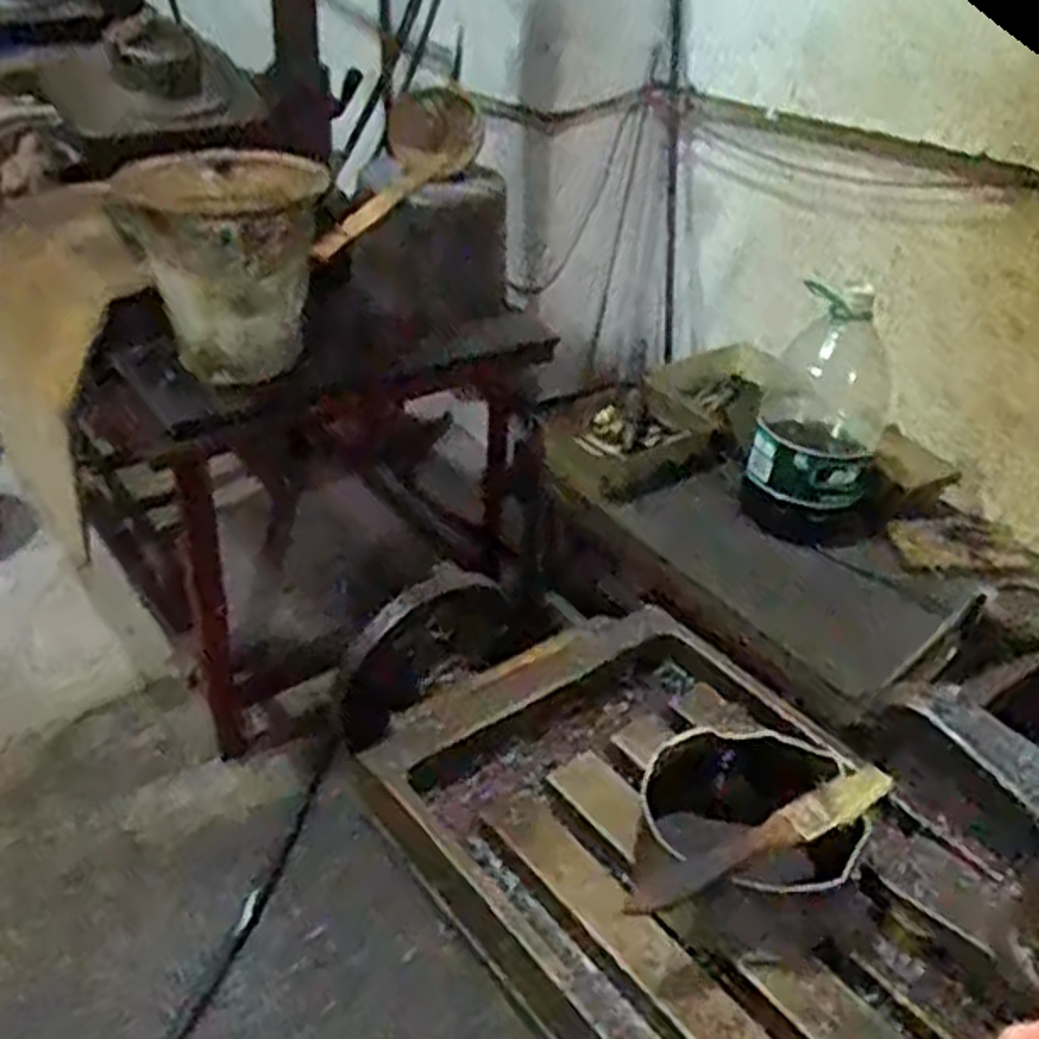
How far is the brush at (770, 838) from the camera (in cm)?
48.1
